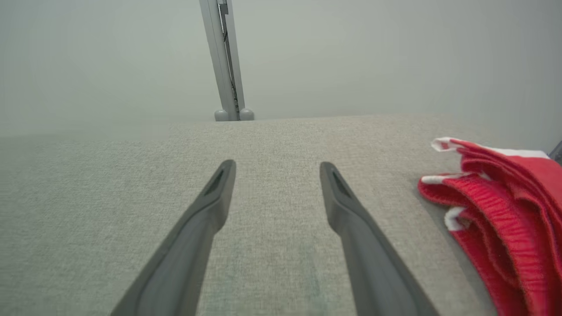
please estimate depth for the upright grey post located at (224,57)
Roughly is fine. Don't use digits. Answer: Fifty-two centimetres.
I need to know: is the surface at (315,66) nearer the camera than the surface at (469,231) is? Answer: No.
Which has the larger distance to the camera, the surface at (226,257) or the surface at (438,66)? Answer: The surface at (438,66).
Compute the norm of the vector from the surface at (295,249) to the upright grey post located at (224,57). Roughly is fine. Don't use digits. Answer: Fifty centimetres.
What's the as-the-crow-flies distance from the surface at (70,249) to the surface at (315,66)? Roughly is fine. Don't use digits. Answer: Fifty-three centimetres.
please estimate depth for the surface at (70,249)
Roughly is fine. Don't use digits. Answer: Fifteen centimetres.
